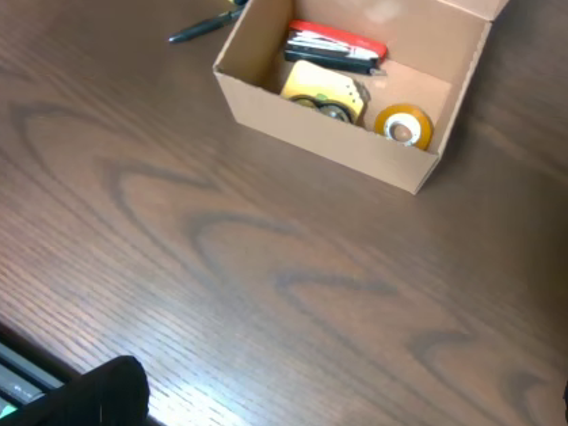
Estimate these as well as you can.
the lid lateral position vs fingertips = 11.0 centimeters right.
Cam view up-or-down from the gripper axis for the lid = Up.
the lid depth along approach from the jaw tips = 33.8 centimeters.
